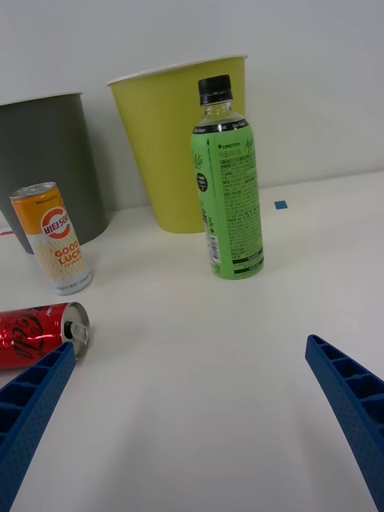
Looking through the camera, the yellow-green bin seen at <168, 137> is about 0.42 m away.
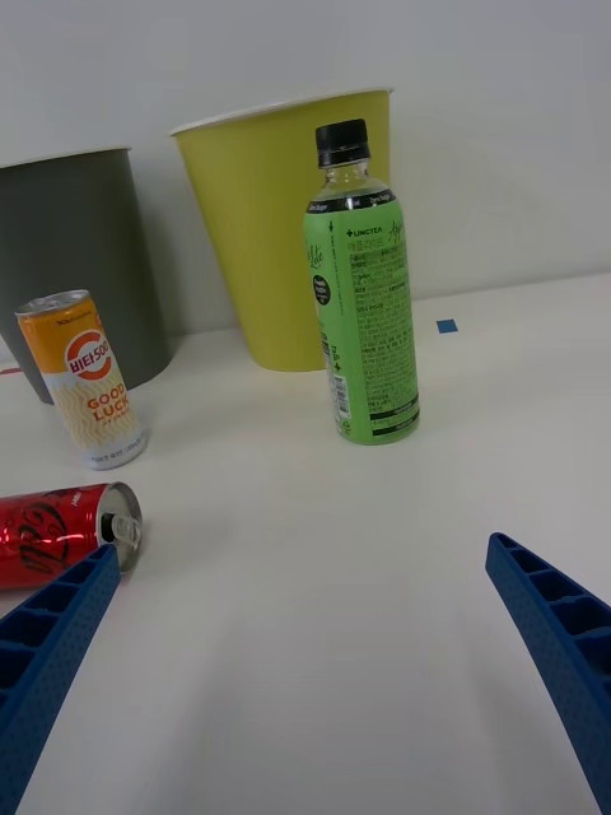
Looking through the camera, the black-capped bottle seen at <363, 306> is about 0.31 m away.
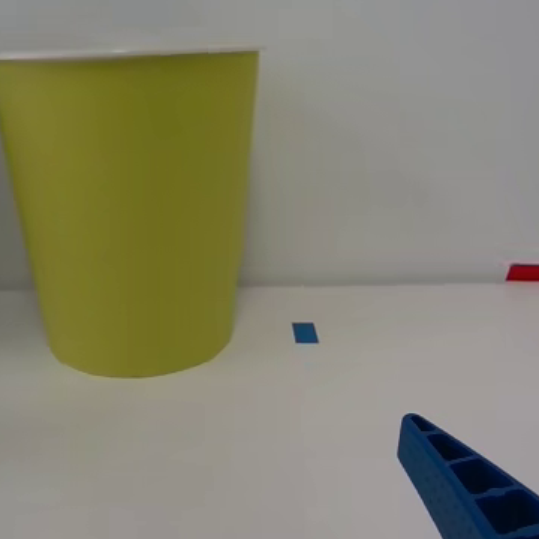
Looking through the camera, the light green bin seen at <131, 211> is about 0.39 m away.
